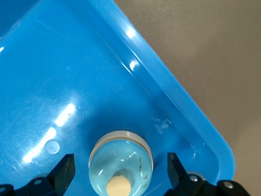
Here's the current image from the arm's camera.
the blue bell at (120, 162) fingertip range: 3 cm
